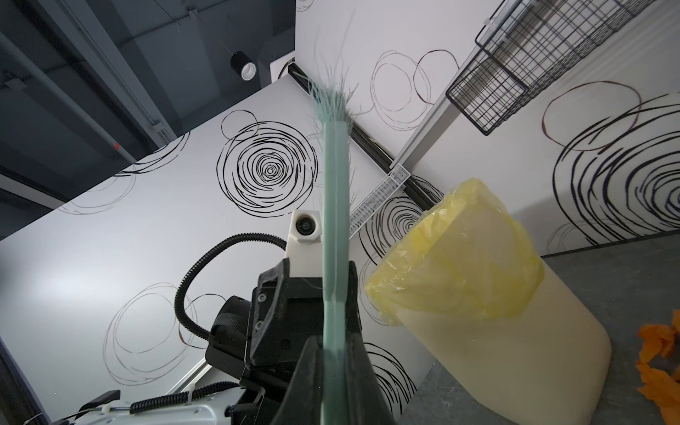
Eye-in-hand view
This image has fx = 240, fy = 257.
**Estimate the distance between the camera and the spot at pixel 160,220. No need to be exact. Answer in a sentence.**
By my estimate, the spot at pixel 160,220 is 653 mm from the camera.

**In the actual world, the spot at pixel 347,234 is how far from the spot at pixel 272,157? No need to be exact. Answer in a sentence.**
A straight line from the spot at pixel 347,234 to the spot at pixel 272,157 would be 724 mm long.

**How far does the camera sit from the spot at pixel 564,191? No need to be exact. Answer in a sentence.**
The range from the camera to the spot at pixel 564,191 is 506 mm.

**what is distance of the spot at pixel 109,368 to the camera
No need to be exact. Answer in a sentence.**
The z-distance from the camera to the spot at pixel 109,368 is 540 mm.

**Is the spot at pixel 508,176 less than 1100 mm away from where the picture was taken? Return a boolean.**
true

